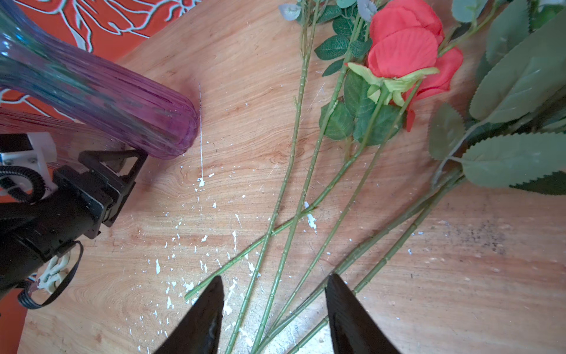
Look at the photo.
- the red rose at (404, 46) distance to camera (centimetres): 16.2
- estimated 3D distance, point (425, 51) to the red rose at (404, 46) (centimetres): 1.6
- point (127, 59) camera distance (centimetres): 52.3
- point (131, 249) z-depth (centimetres): 34.4
- point (165, 244) camera distance (centimetres): 30.8
- distance camera to point (197, 115) (centimetres): 33.5
